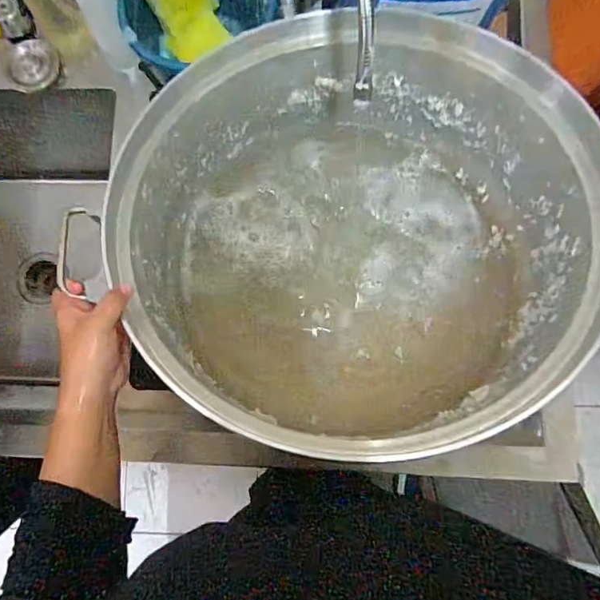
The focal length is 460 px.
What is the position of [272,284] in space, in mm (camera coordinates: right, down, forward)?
(-38, -19, 612)

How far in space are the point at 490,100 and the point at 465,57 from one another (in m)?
0.054

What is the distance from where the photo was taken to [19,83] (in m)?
0.675

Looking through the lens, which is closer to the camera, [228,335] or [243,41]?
[243,41]

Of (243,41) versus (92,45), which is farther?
(92,45)

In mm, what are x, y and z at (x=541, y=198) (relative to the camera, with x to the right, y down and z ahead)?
(255, -107, 527)

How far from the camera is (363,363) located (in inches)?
23.80

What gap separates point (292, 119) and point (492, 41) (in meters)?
0.232

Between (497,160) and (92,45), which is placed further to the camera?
(92,45)

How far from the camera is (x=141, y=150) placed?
47.9 centimetres

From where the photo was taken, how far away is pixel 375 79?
1.924ft

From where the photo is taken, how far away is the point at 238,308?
1.986ft

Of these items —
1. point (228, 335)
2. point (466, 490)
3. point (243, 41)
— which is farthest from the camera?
point (466, 490)

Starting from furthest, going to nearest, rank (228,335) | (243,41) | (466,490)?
(466,490) → (228,335) → (243,41)

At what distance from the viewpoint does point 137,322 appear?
0.408 metres

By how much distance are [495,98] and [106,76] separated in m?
0.535

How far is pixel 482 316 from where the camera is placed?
2.009 feet

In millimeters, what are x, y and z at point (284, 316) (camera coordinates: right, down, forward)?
(-23, 23, 606)

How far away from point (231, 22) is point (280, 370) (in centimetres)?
49.8

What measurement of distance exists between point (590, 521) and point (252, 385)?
2.057 ft

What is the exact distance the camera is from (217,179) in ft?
1.988

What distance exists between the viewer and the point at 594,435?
149.8cm

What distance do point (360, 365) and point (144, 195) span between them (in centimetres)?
33.7
